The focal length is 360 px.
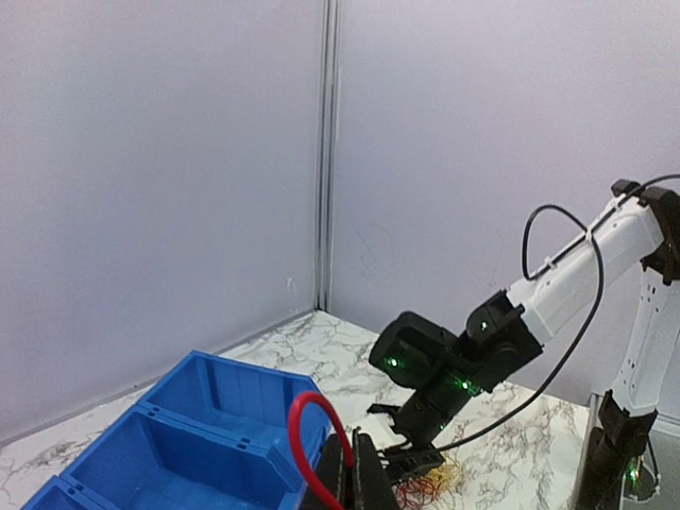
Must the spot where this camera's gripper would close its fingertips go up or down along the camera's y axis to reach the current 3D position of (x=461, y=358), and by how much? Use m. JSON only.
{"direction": "down", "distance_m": 0.043}

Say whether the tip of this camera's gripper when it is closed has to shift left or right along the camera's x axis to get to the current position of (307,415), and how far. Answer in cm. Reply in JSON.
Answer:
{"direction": "left", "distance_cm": 6.0}

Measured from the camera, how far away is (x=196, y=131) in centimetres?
60.0

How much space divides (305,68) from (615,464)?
0.984m

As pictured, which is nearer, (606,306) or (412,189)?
(606,306)

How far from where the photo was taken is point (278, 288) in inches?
34.11

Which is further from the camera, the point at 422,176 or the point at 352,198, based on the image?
the point at 352,198

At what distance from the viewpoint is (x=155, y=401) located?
16.70 inches

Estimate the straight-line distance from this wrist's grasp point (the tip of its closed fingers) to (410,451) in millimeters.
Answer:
322

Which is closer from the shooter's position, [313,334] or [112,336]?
[112,336]

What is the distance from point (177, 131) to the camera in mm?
572

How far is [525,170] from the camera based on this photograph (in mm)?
607

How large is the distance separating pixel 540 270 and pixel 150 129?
2.043ft

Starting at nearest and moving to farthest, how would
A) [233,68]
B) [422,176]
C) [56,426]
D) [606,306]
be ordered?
[56,426]
[606,306]
[233,68]
[422,176]

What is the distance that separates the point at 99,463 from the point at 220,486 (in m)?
0.160

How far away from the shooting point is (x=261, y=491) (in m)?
0.368

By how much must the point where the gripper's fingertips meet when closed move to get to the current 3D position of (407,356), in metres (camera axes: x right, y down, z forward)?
(0.060, 0.042, 0.257)

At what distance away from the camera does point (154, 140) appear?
0.542m

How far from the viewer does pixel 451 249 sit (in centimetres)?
74.2

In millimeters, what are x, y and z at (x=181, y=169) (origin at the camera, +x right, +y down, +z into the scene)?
(-305, -171, 598)

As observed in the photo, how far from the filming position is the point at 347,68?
0.790 m

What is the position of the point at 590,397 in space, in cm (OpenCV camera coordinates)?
(50.4, 28.1, 58.9)

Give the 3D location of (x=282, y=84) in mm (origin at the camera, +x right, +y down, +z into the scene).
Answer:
(-144, -397, 727)

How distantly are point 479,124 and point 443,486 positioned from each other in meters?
0.634

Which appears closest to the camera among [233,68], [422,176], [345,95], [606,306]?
[606,306]

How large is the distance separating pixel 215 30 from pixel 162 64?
0.438 ft

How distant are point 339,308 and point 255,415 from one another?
482mm
